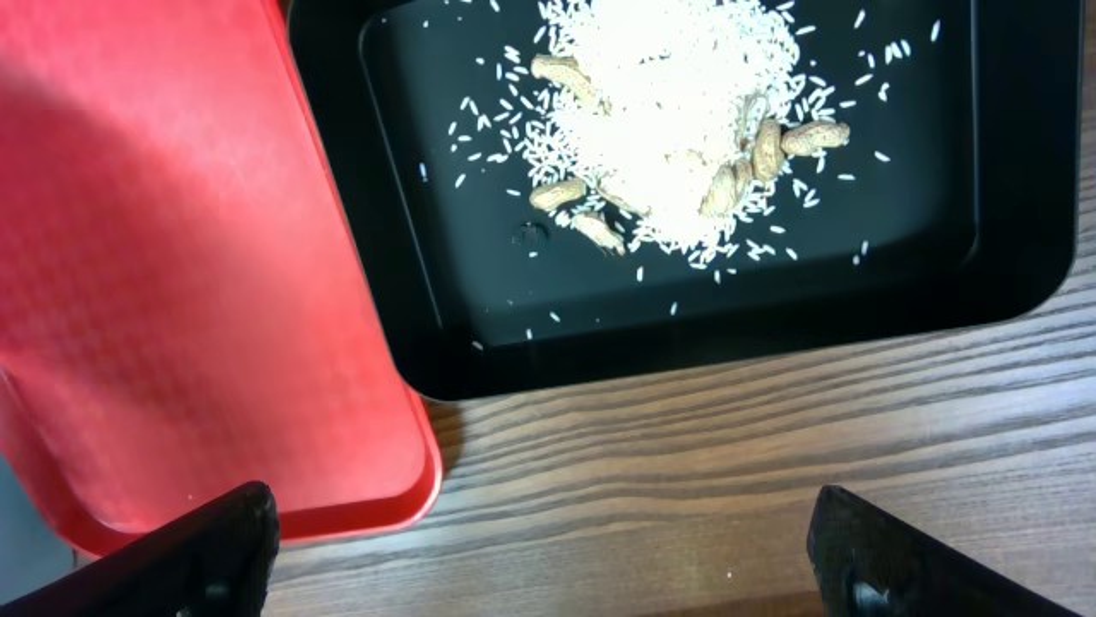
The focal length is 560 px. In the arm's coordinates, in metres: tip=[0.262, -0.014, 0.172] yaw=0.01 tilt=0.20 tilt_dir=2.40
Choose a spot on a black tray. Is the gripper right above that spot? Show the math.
Black tray: pixel (961, 211)
Where the gripper would land: (599, 271)
Gap right in the image ~ 0.150 m
Gap up in the image ~ 0.031 m
Image right, in the arm's axes = (cos(yaw), sin(yaw)) = (cos(0.01), sin(0.01)) = (1.000, 0.010)
Image up, in the arm's axes = (-sin(yaw), cos(yaw)) = (-0.010, 1.000)
Move = gap right * image right + gap up * image up = 0.150 * (1.000, 0.010) + 0.031 * (-0.010, 1.000) = (0.150, 0.033) m
Target = tip + move = (0.262, -0.014) + (0.150, 0.033) = (0.412, 0.019) m
Distance to move = sqrt(0.150**2 + 0.033**2) = 0.154 m
Lined up (within 0.02 m)? 0.154 >= 0.02, so no
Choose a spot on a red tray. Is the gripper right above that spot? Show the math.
Red tray: pixel (199, 377)
Where the gripper would land: (599, 271)
Gap right in the image ~ -0.234 m
Gap up in the image ~ -0.075 m
Image right, in the arm's axes = (cos(yaw), sin(yaw)) = (cos(0.01), sin(0.01)) = (1.000, 0.010)
Image up, in the arm's axes = (-sin(yaw), cos(yaw)) = (-0.010, 1.000)
Move = gap right * image right + gap up * image up = -0.234 * (1.000, 0.010) + (-0.075) * (-0.010, 1.000) = (-0.233, -0.077) m
Target = tip + move = (0.262, -0.014) + (-0.233, -0.077) = (0.029, -0.091) m
Distance to move = sqrt((-0.233)**2 + (-0.077)**2) = 0.245 m
Lined up (within 0.02 m)? 0.245 >= 0.02, so no
